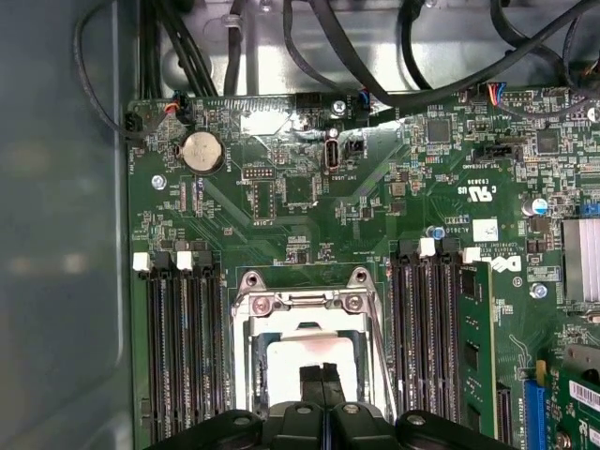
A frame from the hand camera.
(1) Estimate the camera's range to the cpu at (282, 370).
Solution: 18.1 centimeters
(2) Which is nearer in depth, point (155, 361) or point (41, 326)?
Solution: point (41, 326)
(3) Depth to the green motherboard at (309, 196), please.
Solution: 19.3 centimeters
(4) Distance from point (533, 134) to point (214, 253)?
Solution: 17.9 centimeters
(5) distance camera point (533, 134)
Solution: 19.5 centimeters
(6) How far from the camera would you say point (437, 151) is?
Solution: 19.4 centimeters
